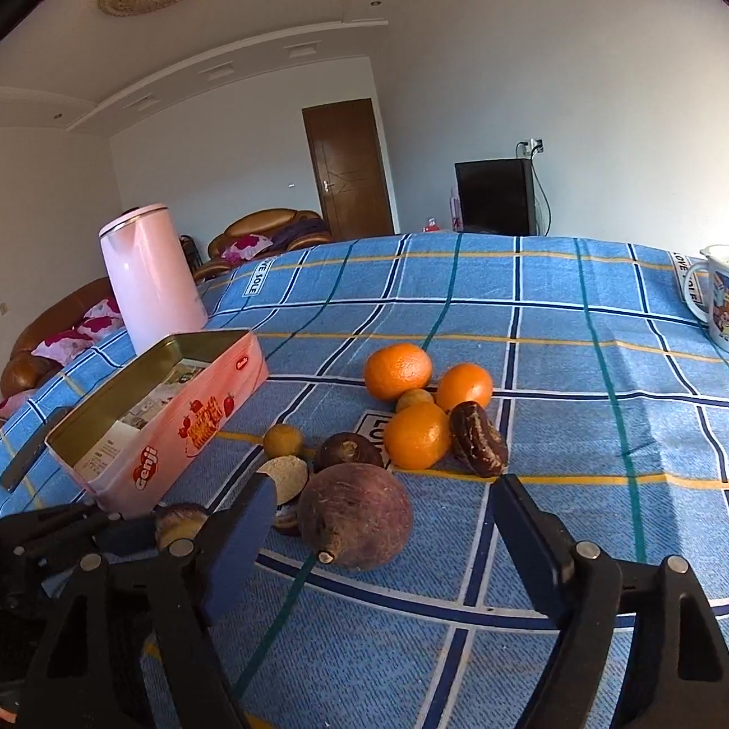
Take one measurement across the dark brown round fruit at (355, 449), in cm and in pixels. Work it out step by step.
True size ≈ 3.3 cm
Edge pixels: (317, 453), (377, 448)
Apparent size = √((377 − 317)² + (453 − 448)²) = 60 px
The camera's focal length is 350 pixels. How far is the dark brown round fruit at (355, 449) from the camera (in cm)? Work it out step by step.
Depth = focal length × true size ÷ apparent size = 350 × 3.3 ÷ 60 = 19.2 cm
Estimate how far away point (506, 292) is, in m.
0.36
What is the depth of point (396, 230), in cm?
432.1
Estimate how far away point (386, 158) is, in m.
3.74
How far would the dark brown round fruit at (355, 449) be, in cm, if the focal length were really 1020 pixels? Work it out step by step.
Depth = focal length × true size ÷ apparent size = 1020 × 3.3 ÷ 60 = 56.1 cm
